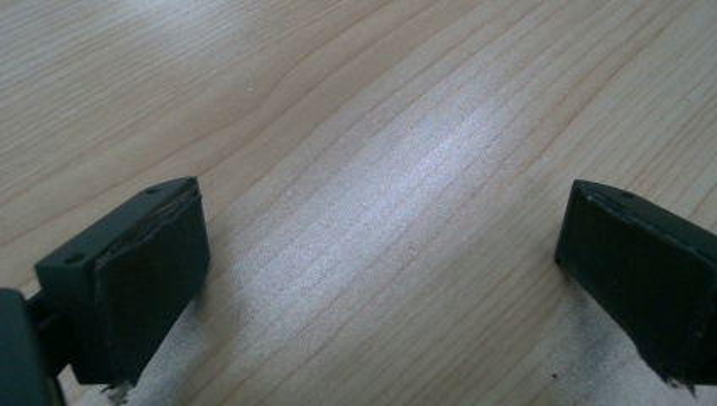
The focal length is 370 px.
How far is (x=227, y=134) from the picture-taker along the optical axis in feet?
0.374

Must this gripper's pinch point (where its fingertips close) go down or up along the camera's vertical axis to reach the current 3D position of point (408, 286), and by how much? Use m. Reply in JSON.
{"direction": "down", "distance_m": 0.027}

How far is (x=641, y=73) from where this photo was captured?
12.8 cm

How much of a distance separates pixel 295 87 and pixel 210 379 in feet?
0.292

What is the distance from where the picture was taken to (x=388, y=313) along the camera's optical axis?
95 millimetres

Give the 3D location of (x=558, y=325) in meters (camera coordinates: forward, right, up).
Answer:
(0.095, 0.052, -0.032)

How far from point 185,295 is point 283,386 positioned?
0.032 metres

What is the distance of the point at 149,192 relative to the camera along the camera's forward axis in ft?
0.257

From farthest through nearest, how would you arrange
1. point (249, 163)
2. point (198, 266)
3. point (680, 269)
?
point (249, 163) → point (198, 266) → point (680, 269)

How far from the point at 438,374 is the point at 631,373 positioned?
0.159ft

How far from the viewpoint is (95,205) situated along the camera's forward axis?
0.104 m

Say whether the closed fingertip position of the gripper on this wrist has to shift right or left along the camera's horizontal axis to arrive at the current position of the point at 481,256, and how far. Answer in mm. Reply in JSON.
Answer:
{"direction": "right", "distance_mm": 29}

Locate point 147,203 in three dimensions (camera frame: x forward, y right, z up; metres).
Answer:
(0.073, -0.042, 0.000)

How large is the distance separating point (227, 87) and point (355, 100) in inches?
1.68

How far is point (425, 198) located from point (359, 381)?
0.052 meters

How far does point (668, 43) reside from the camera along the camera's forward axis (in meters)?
0.134

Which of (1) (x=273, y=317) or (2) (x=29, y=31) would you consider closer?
(1) (x=273, y=317)

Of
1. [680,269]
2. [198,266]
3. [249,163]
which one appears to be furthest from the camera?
[249,163]

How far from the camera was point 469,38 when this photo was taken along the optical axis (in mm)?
132

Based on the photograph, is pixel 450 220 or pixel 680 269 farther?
pixel 450 220

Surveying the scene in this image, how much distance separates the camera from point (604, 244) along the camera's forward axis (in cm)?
7.5

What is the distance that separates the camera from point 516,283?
0.325ft

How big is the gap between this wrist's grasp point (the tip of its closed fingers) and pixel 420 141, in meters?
0.022

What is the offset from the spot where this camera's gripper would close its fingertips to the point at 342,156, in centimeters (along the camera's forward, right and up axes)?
(0.5, -1.0, 1.0)

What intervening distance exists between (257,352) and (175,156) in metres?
0.063

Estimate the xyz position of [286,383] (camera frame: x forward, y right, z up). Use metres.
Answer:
(0.089, -0.017, -0.044)

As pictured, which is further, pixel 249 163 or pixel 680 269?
pixel 249 163
